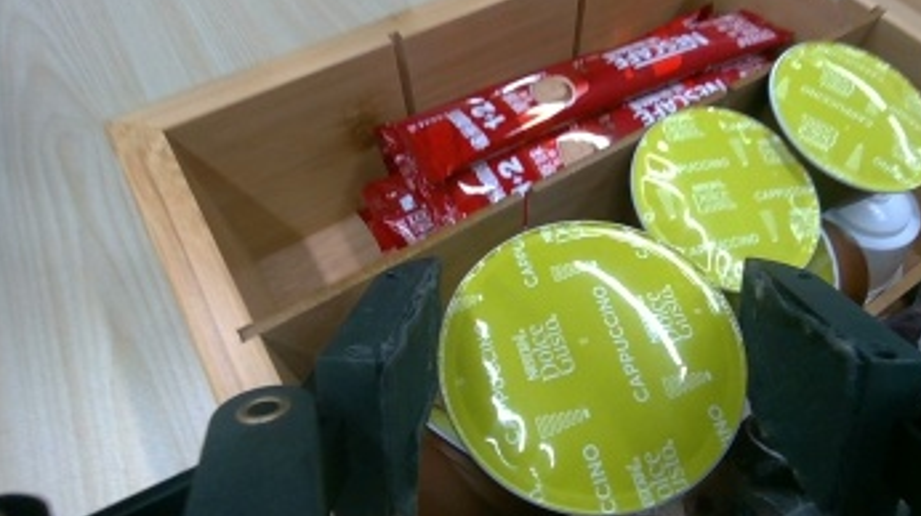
The green-lidded coffee capsule at pixel (x=589, y=333) — how wide is it in reality? [millimeters] Roughly is fine. 44mm
